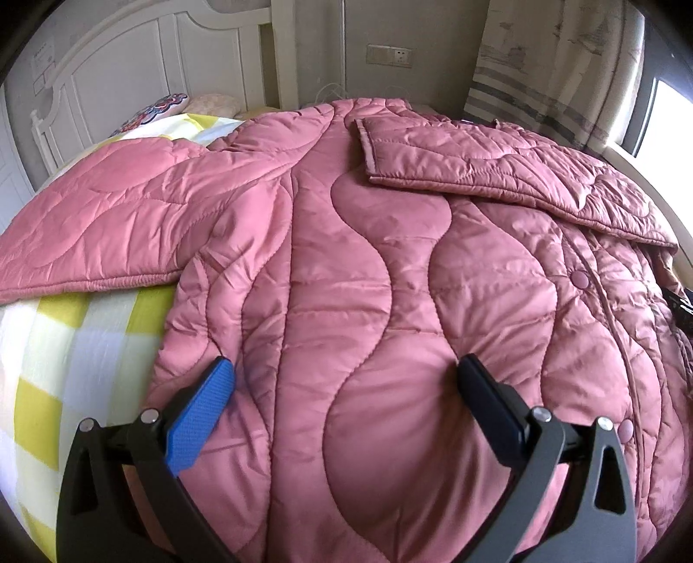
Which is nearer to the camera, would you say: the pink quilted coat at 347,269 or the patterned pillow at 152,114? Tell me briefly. The pink quilted coat, I think.
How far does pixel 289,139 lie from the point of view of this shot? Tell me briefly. Depth: 20.2 cm.
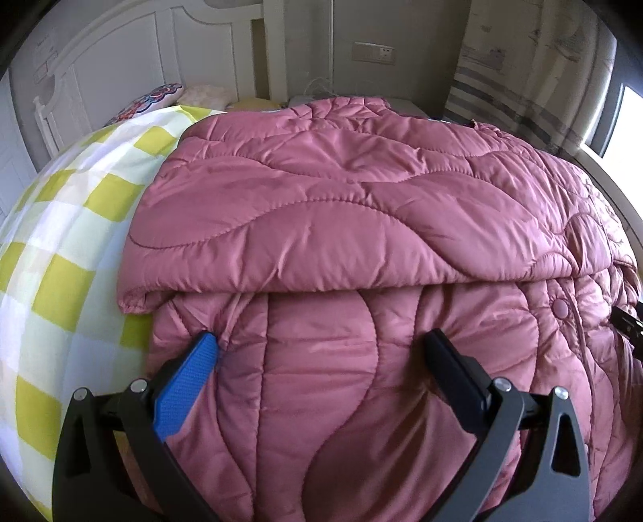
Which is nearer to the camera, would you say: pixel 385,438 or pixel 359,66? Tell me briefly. Pixel 385,438, I think.
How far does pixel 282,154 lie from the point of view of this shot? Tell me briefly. Depth: 14.1 cm.
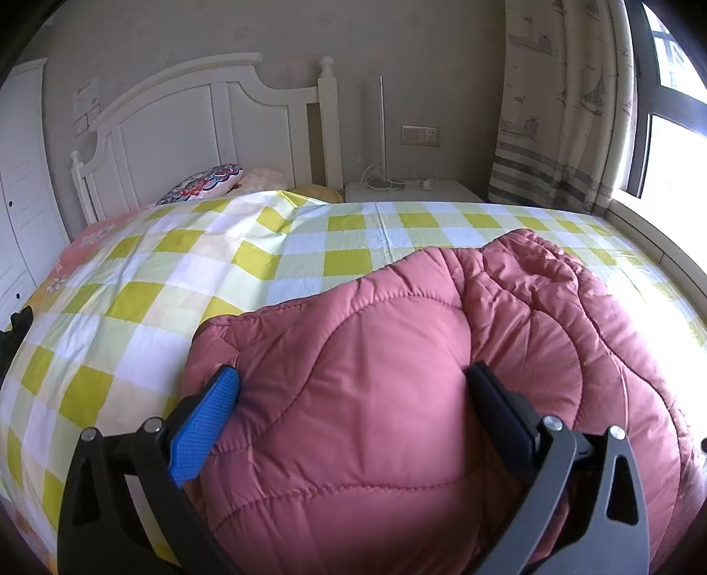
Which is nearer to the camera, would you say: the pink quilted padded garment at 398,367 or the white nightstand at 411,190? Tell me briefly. The pink quilted padded garment, I think.
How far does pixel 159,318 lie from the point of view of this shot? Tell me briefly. Depth: 21.4 cm.
